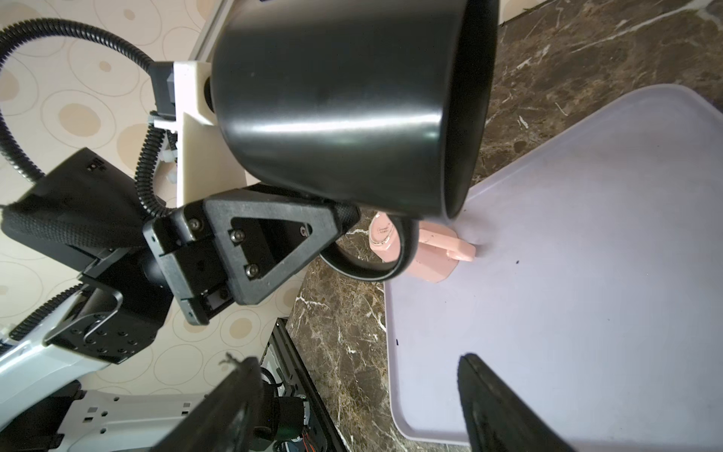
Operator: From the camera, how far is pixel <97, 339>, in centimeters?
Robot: 19.4cm.
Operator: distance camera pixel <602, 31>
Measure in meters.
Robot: 0.302m.
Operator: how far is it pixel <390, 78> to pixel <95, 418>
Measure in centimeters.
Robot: 49.5cm.
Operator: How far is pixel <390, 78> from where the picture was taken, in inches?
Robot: 2.7in.
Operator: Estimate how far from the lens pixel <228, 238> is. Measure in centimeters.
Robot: 14.7cm.
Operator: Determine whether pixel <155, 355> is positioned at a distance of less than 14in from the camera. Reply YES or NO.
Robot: NO.
